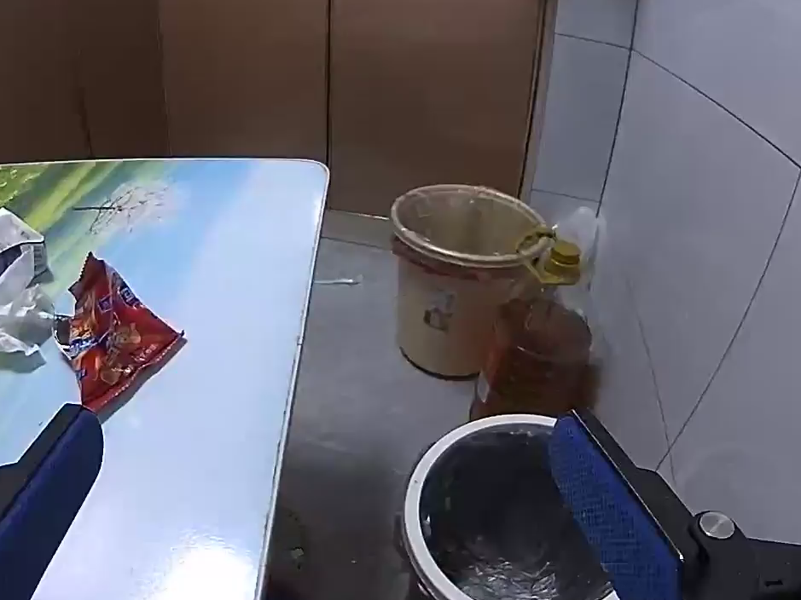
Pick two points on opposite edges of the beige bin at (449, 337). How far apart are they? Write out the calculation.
Real size: about 35.5 cm
Opposite edges: (468, 186), (468, 376)
Apparent size = 376 - 186 = 190 px
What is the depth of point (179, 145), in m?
1.346
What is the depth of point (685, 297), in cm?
46.5
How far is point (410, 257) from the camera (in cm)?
83.9
